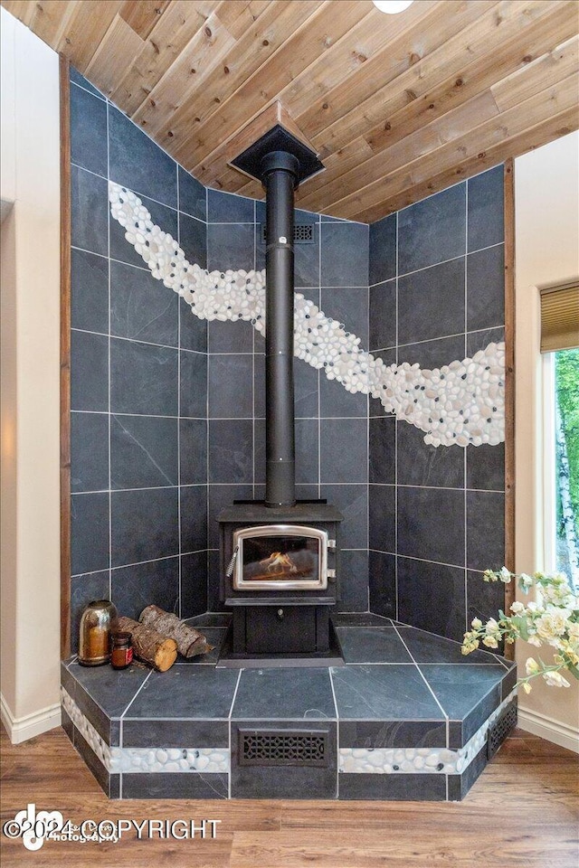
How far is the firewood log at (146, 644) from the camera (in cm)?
195.1
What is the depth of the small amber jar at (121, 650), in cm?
191.6
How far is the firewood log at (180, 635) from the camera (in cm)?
206.8
